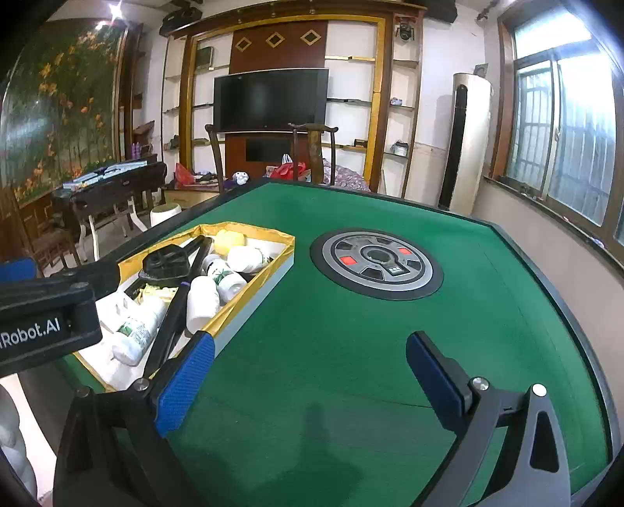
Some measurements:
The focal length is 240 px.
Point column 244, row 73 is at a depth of 184.7 centimeters.
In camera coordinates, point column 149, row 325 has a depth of 19.6 centimeters.
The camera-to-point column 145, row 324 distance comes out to 19.2 centimeters.
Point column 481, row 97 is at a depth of 119.7 centimeters.
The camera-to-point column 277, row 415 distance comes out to 16.2 centimeters.
